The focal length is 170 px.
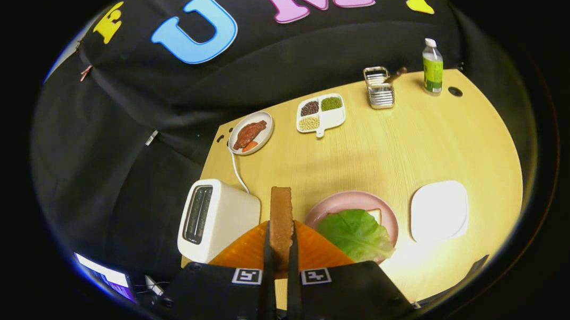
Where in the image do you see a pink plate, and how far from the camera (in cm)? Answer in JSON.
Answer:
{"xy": [352, 202], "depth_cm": 33.7}

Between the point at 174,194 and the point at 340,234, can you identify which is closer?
the point at 340,234

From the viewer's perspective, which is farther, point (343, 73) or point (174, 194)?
point (174, 194)

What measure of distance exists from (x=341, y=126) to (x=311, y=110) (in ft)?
0.433

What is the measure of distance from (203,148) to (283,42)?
0.842 metres

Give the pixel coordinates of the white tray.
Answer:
(439,211)

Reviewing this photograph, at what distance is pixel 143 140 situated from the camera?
75.5 centimetres

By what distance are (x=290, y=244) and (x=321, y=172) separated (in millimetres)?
337

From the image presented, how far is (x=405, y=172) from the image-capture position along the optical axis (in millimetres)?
316

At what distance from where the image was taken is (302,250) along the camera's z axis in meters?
0.096

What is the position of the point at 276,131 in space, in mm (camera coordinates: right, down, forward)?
(-30, -113, 593)

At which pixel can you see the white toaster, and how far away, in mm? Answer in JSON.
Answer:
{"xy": [216, 217], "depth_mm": 301}

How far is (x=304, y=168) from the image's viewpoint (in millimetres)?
457

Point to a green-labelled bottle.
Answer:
(432, 66)

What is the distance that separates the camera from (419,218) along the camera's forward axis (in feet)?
0.811

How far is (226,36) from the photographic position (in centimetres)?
41.3

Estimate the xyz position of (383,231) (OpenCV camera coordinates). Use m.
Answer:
(0.181, 0.154, 0.257)

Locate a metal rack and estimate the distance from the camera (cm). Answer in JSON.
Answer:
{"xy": [380, 88], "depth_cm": 37.9}

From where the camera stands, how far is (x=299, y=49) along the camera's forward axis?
471 mm

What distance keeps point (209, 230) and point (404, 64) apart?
851mm

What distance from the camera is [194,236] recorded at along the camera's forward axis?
0.290m
